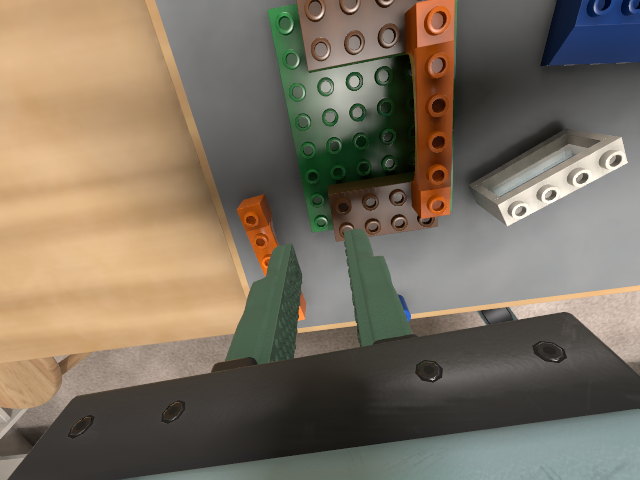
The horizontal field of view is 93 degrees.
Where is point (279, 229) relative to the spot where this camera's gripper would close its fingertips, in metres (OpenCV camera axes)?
(-0.030, -0.015, 0.064)

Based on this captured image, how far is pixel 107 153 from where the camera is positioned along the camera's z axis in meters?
0.202

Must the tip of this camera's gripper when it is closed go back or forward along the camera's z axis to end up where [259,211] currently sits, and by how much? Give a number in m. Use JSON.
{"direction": "forward", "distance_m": 0.038}

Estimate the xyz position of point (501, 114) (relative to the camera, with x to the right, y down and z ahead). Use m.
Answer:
(0.109, -0.075, 0.182)

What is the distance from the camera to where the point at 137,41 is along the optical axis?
17.4 centimetres

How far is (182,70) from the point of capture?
0.566 ft

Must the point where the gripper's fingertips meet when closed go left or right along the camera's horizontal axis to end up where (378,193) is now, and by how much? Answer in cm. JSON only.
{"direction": "right", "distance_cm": 3.3}

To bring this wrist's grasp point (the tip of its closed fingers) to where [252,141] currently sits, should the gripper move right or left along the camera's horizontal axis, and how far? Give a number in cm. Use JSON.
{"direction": "left", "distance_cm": 4.3}

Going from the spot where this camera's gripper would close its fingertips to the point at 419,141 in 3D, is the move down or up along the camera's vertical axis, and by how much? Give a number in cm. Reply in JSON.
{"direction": "up", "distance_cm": 5.5}

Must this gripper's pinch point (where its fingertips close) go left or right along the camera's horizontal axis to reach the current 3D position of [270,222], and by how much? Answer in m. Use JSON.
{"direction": "left", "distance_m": 0.034}

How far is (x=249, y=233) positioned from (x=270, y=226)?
0.014 meters

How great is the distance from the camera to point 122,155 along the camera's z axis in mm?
203

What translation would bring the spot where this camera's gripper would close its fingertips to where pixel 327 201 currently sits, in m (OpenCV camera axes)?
(0.004, -0.033, 0.048)

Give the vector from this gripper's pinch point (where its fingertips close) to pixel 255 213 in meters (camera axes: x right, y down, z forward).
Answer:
(-0.041, -0.024, 0.036)

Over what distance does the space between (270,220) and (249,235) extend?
17 millimetres

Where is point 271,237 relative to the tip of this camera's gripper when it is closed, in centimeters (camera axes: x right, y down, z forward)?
(-3.3, -0.9, 4.6)

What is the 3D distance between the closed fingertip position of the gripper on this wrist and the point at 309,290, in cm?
9.4

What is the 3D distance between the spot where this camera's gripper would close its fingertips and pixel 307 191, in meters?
0.060

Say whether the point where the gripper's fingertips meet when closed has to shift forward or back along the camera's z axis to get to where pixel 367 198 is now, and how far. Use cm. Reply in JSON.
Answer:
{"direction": "forward", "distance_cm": 2.3}

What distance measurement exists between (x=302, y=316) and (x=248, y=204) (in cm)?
9.3
